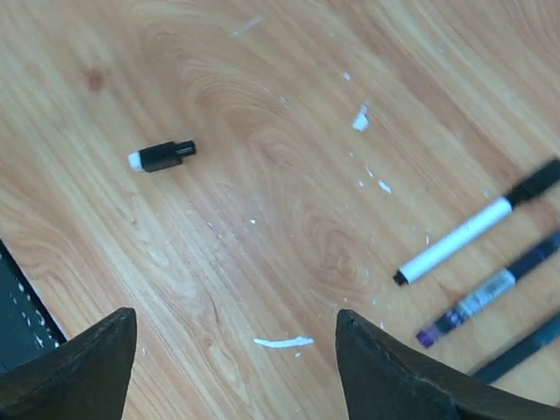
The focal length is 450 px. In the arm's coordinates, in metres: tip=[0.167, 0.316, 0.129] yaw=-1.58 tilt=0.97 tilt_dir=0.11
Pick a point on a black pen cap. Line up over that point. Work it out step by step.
Black pen cap: pixel (555, 170)
Where the gripper would land: (261, 311)
Gap right in the picture ~ 0.157 m
Gap up in the picture ~ 0.073 m
Picture right, in the arm's axes = (cos(yaw), sin(yaw)) = (cos(-1.58), sin(-1.58)) = (-0.009, -1.000)
Picture up, in the arm's axes = (-sin(yaw), cos(yaw)) = (1.000, -0.009)
Move = gap right * picture right + gap up * picture up = 0.157 * (-0.009, -1.000) + 0.073 * (1.000, -0.009) = (0.072, -0.158) m
Target = tip + move = (0.167, 0.316) + (0.072, -0.158) = (0.239, 0.158) m
Distance to move = sqrt(0.072**2 + (-0.158)**2) = 0.174 m
Already lined up (within 0.02 m)? 0.174 >= 0.02, so no
